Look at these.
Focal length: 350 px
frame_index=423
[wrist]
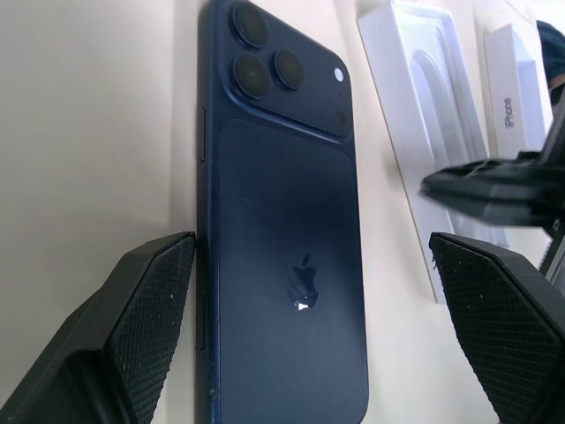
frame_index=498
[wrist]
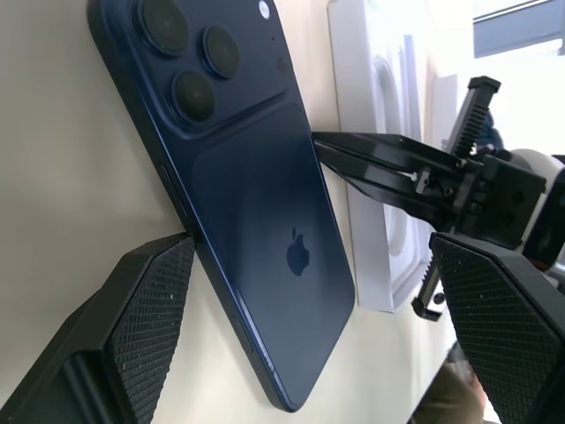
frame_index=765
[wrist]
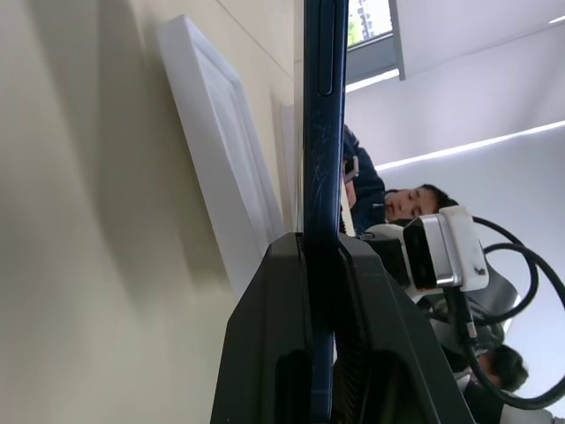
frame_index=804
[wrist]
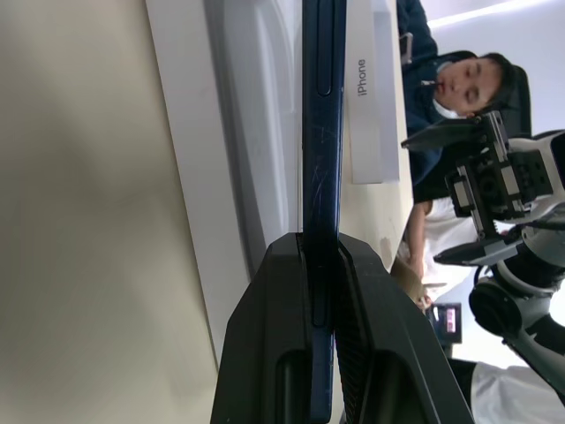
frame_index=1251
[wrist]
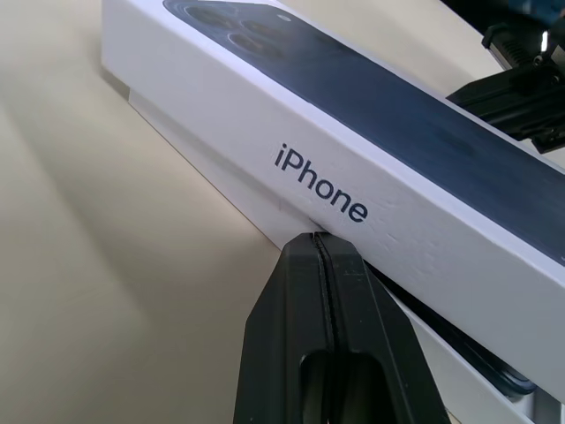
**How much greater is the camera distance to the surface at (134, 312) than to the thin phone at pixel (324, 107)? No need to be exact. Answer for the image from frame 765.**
That's about 0.07 m.

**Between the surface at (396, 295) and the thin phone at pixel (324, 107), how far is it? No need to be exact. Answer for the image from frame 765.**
0.04 m

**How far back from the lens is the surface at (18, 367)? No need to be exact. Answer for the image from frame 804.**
I'd say 0.07 m.

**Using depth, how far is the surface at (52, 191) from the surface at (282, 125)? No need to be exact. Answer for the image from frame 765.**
It comes to 0.29 m.

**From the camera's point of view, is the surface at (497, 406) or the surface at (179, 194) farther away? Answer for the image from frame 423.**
The surface at (179, 194) is further away.

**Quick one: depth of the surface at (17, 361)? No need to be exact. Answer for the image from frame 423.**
Looks like 0.07 m.

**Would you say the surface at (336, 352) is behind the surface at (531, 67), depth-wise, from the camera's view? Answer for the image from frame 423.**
No.

